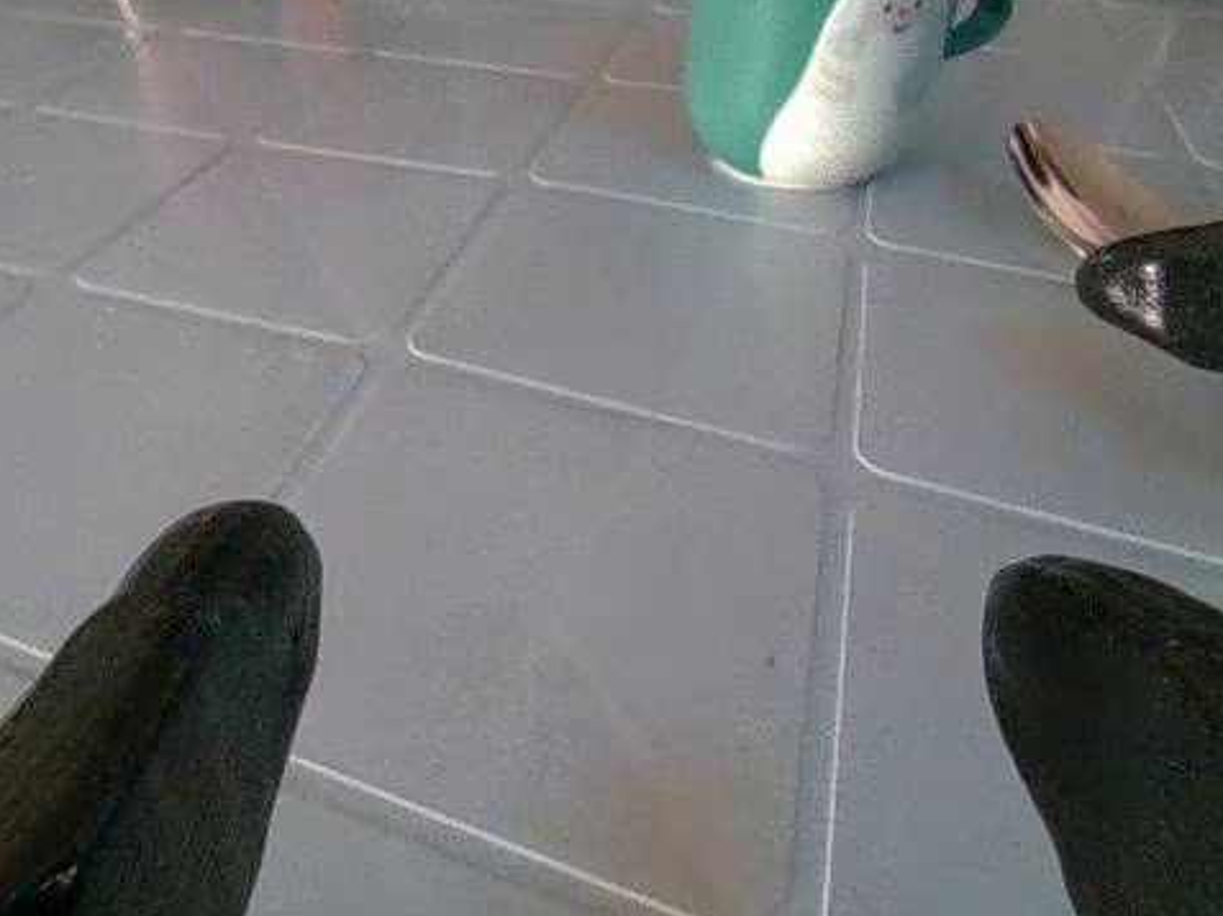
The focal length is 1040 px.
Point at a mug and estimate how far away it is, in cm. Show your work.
Location: (824, 26)
Endpoints: (688, 43), (952, 43)
Apparent span = 952 − 688 = 264 px
Actual span ≈ 7.5 cm
Depth = focal length × actual span / apparent span = 1040 × 7.5 / 264 = 29.5 cm
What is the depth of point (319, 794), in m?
0.150
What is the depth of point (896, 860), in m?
0.144
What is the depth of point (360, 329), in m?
0.255
